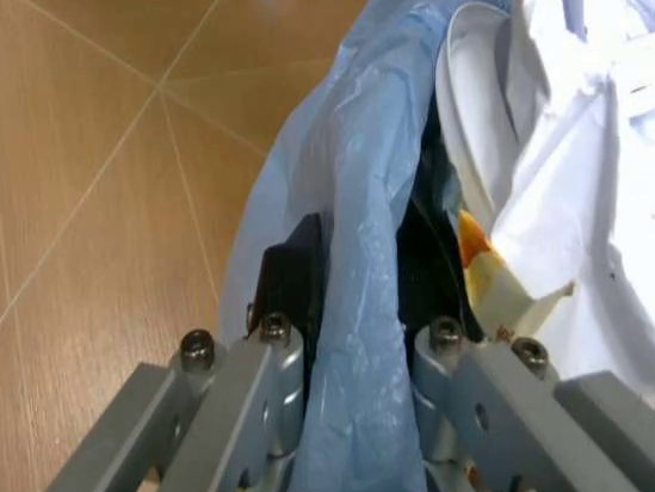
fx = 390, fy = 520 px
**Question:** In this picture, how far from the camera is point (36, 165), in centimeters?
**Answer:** 31.8 centimeters

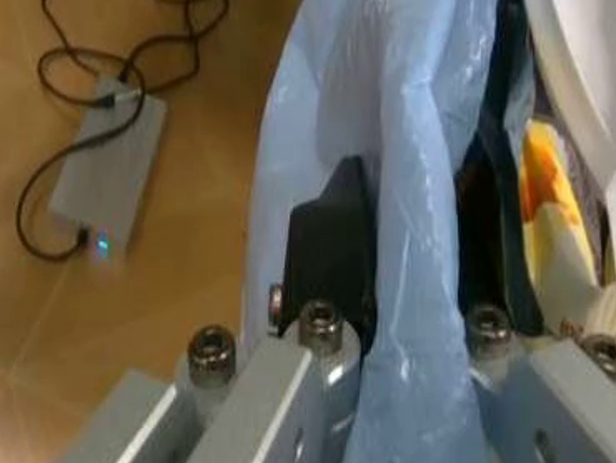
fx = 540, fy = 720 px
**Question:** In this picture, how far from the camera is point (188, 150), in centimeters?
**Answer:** 110.4 centimeters

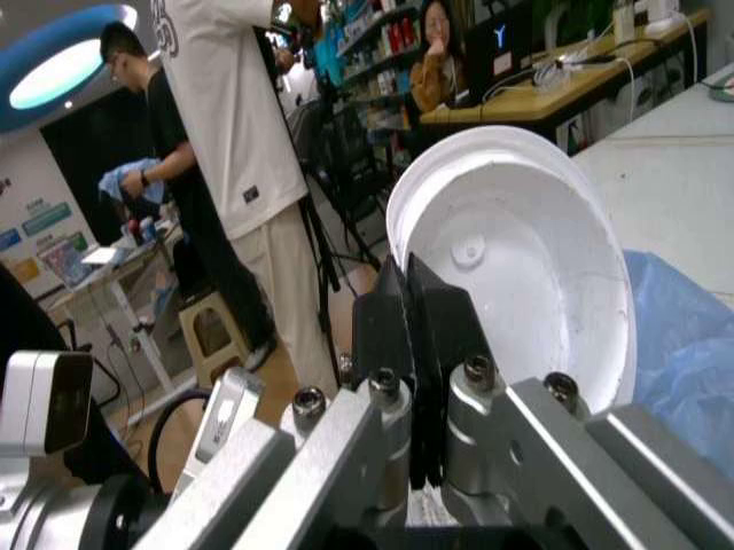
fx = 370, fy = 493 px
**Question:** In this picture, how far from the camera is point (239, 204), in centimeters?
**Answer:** 117.6 centimeters

